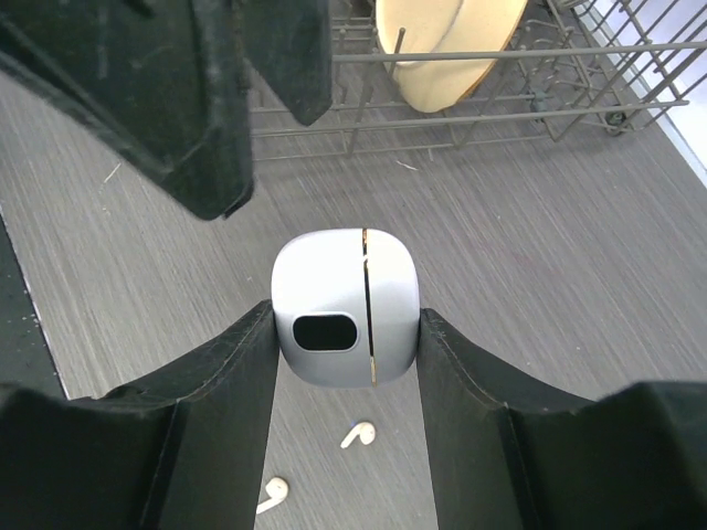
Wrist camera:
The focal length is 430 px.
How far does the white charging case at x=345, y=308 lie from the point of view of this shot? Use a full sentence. The white charging case at x=345, y=308 sits 123mm from the camera.
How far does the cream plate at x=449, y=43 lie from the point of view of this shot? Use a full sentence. The cream plate at x=449, y=43 sits 322mm from the camera.
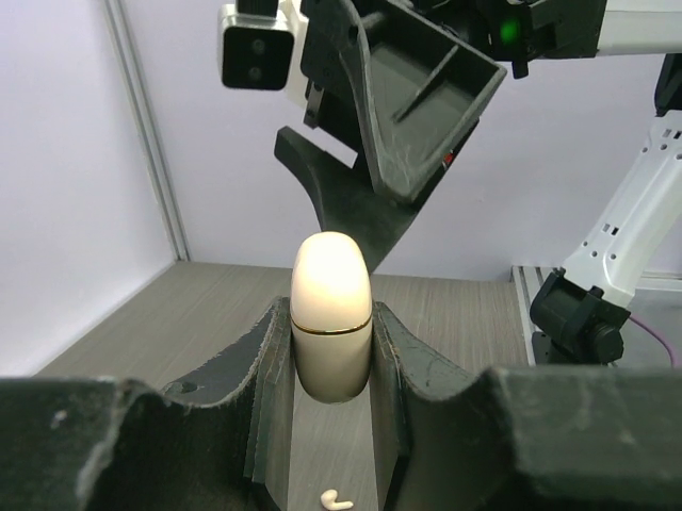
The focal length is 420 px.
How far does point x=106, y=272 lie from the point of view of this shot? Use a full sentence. Point x=106, y=272 sits 787mm from the camera.
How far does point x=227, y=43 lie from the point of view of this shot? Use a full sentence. Point x=227, y=43 sits 236mm from the camera.
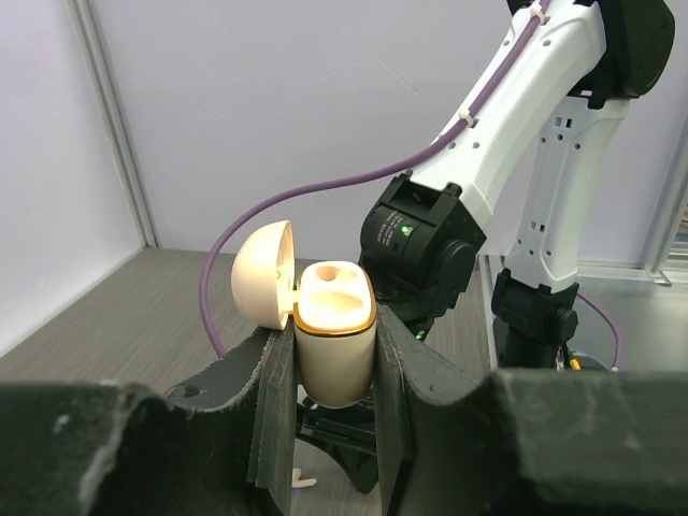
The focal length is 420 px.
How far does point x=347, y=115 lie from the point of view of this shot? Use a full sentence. Point x=347, y=115 sits 739mm from the camera.
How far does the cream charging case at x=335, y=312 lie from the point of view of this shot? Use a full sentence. The cream charging case at x=335, y=312 sits 114mm from the camera.
